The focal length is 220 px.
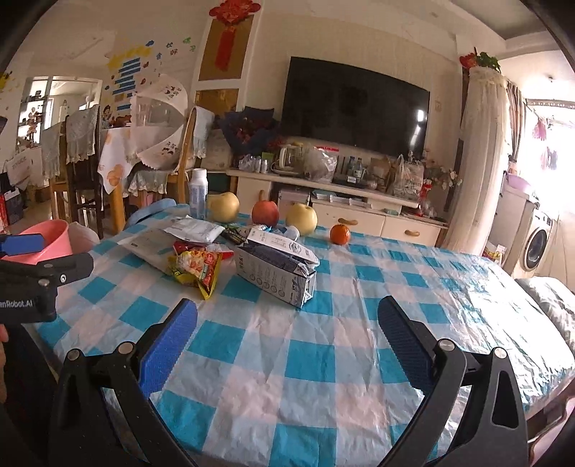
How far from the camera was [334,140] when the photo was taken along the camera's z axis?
1.60 meters

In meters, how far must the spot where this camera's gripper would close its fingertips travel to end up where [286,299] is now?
0.19

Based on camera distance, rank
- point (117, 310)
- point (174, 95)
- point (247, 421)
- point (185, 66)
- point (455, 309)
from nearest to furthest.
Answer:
point (247, 421) < point (117, 310) < point (455, 309) < point (174, 95) < point (185, 66)

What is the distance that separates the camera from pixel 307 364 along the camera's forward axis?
21.7 cm

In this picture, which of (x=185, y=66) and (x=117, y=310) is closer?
(x=117, y=310)

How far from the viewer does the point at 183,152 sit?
1327 mm

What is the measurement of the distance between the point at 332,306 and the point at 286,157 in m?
1.36

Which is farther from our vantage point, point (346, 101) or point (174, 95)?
point (346, 101)

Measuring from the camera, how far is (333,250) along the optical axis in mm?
499

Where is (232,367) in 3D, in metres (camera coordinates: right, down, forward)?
(-0.060, 0.137, 0.199)

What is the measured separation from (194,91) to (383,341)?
216.0 cm

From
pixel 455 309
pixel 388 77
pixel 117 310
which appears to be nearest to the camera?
pixel 117 310

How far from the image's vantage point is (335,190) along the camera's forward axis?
4.951 ft

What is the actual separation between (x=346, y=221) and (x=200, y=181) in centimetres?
120.5

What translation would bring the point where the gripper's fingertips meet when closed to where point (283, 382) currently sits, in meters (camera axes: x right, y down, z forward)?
(-0.007, 0.112, 0.063)

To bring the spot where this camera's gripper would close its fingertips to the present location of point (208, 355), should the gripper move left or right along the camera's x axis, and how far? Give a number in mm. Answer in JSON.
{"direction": "left", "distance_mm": 89}

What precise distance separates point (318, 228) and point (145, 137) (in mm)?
1345

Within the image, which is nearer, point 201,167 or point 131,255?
point 131,255

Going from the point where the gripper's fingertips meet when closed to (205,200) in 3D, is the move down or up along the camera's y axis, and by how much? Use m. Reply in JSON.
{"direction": "up", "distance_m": 0.137}

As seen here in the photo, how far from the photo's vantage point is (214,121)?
158.2cm

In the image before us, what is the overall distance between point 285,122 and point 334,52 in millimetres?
790

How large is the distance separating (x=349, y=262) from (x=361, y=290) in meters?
0.10

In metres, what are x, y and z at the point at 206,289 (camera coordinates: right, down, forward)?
(-0.118, 0.075, 0.296)

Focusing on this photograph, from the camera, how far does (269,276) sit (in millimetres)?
318

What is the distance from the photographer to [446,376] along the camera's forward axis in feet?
0.15

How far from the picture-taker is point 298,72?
54.78 inches

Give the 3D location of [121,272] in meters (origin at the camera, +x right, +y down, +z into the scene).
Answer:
(-0.287, 0.060, 0.296)
